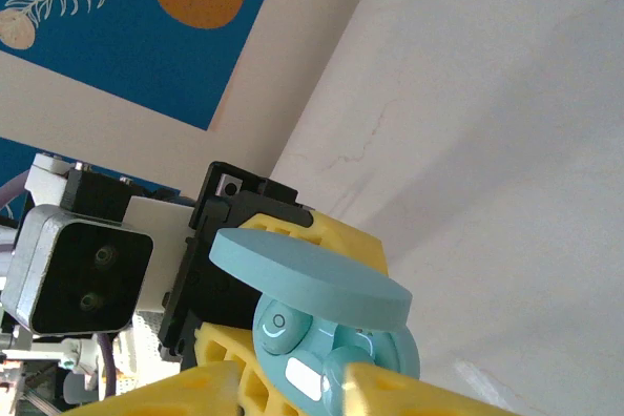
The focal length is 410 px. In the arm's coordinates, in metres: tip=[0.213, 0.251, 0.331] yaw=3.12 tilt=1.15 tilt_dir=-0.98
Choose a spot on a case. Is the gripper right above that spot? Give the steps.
Case: at (314, 385)
Spot straight below the gripper: right of the picture
Gap right in the picture ~ -0.015 m
Gap up in the picture ~ 0.000 m
Picture right, in the arm's axes = (cos(yaw), sin(yaw)) = (cos(3.12), sin(3.12)) = (-1.000, 0.022)
Picture up, in the arm's axes = (-sin(yaw), cos(yaw)) = (-0.022, -1.000)
Move = gap right * picture right + gap up * picture up = -0.015 * (-1.000, 0.022) + 0.000 * (-0.022, -1.000) = (0.015, 0.000) m
New position = tip + move = (0.213, 0.251) + (0.015, 0.000) = (0.228, 0.251) m
Distance to move = sqrt(0.015**2 + 0.000**2) = 0.015 m
Lined up (within 0.02 m)? 0.015 < 0.02, so yes
